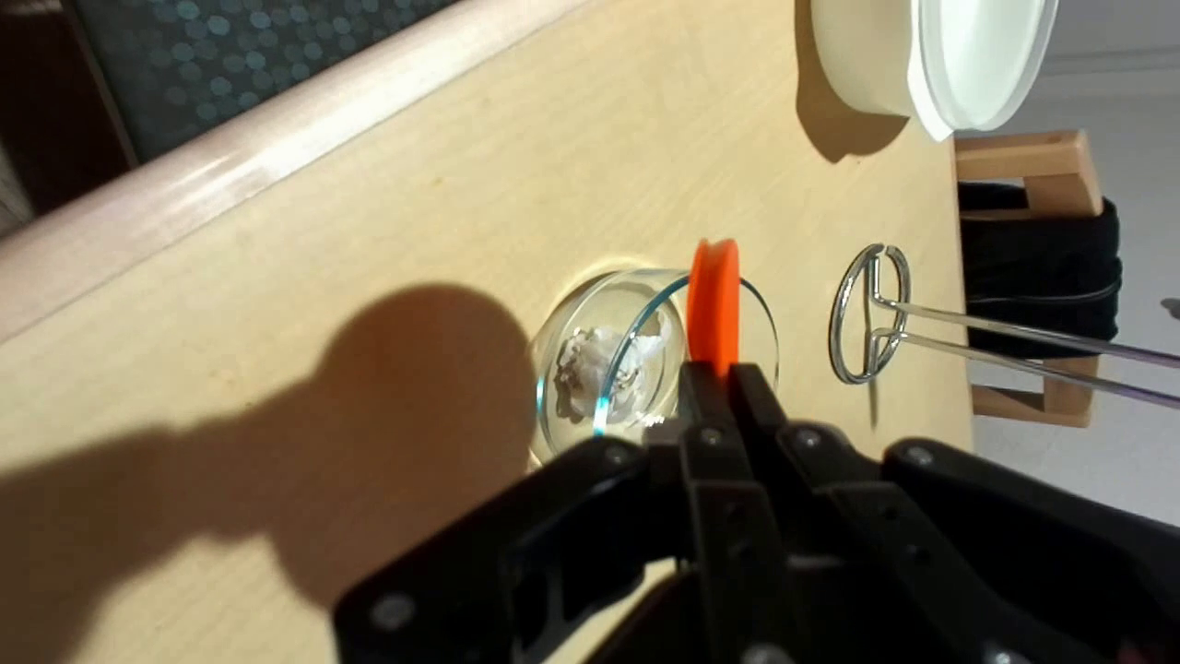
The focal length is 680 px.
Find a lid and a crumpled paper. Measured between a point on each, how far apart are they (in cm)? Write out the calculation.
Lid: pixel (713, 305), depth ≈ 16.9 cm
Crumpled paper: pixel (584, 363), depth ≈ 39.0 cm
Difference in the image plane ≈ 4.3 cm
Depth difference = 39.0 - 16.9 = 22.1 cm
Total distance = sqrt(difference in the image plane^2 + depth difference^2) = sqrt(4.3^2 + 22.1^2) = 22.5 cm
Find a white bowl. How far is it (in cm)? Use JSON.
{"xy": [983, 56], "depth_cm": 53.4}
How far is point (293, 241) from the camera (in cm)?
29.1
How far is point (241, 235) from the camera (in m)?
0.278
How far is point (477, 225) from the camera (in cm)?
34.8
